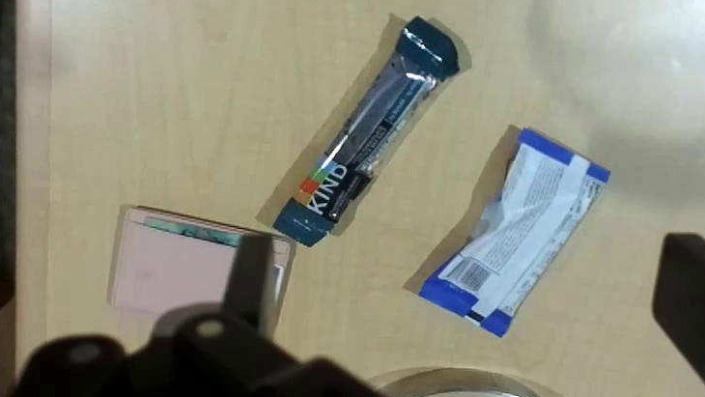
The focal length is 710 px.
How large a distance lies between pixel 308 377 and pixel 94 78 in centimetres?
40.0

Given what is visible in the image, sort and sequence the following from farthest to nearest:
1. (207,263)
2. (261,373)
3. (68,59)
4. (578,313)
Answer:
1. (578,313)
2. (207,263)
3. (68,59)
4. (261,373)

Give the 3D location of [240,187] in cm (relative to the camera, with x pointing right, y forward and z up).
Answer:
(-7.5, 47.5, 0.7)

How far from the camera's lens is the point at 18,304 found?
1.638 ft

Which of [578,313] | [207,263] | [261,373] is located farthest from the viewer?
[578,313]

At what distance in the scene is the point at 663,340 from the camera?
526 millimetres

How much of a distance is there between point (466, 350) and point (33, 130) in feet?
1.107

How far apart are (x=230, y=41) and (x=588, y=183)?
254 millimetres

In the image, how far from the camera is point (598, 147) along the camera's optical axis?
18.84 inches

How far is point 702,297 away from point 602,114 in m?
0.350

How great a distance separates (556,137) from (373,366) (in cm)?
21.0

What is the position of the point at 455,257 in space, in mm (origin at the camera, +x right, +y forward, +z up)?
(69, 482, -40)

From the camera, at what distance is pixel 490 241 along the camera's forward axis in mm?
476

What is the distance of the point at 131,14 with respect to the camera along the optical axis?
437mm

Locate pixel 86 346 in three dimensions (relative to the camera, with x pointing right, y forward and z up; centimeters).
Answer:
(-4.0, 10.6, -2.2)

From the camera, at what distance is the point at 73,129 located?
458 millimetres

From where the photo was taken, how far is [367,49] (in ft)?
1.479

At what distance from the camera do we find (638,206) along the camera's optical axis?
49.3cm

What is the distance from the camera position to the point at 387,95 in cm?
44.2

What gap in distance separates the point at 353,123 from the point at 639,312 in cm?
25.5

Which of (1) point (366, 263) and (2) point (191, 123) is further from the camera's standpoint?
(1) point (366, 263)

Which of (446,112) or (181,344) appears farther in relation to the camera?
(446,112)

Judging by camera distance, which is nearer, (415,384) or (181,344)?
(181,344)
